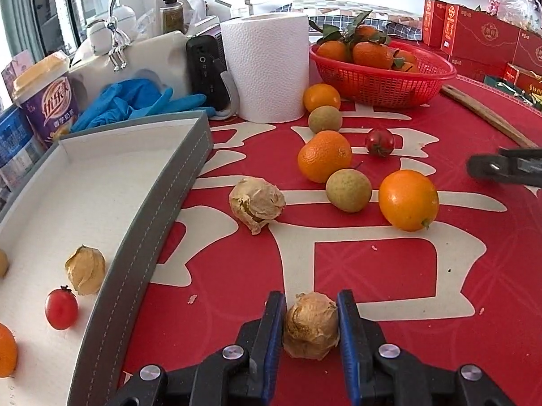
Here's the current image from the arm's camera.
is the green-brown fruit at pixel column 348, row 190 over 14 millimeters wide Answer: yes
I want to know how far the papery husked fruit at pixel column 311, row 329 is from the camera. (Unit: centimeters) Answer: 10.2 centimeters
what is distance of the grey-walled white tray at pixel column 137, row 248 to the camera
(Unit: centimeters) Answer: 12.2 centimeters
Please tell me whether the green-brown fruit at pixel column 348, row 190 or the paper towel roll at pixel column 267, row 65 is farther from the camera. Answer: the paper towel roll
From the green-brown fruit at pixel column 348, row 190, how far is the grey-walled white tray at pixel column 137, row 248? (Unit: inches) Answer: 4.7 inches
